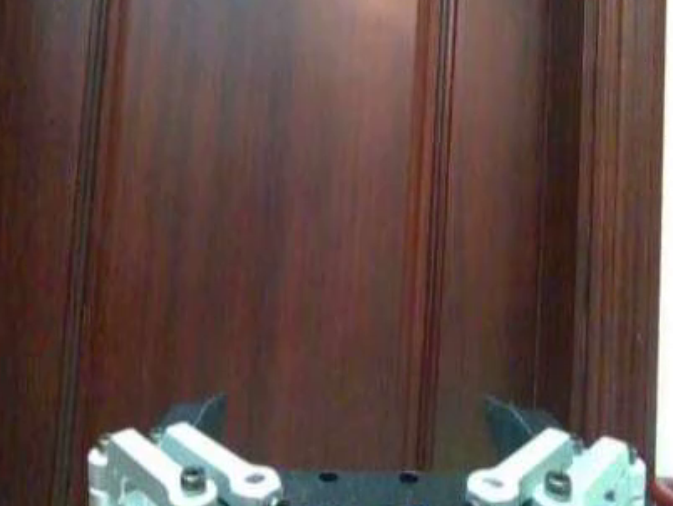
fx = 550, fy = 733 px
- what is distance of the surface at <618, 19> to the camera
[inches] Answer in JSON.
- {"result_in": 22.2}
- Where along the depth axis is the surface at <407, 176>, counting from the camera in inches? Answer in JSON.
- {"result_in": 26.5}
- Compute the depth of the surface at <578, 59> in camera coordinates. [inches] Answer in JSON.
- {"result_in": 23.3}
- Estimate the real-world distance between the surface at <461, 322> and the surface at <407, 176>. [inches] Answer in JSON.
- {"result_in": 5.9}
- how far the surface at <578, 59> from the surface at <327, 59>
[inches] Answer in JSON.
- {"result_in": 11.4}
